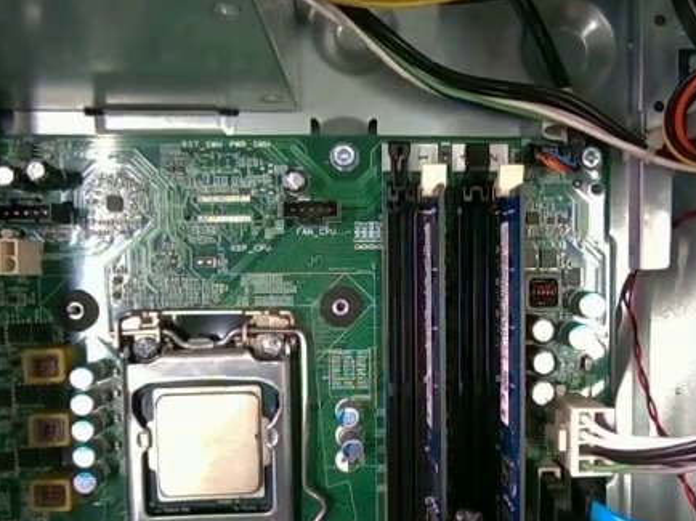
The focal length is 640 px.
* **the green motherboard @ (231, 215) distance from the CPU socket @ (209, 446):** 2.6 inches
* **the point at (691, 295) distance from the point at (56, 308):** 7.8 inches
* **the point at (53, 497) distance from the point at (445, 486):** 4.3 inches
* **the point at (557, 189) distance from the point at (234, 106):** 3.9 inches
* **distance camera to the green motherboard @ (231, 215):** 7.4 inches
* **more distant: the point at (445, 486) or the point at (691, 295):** the point at (691, 295)
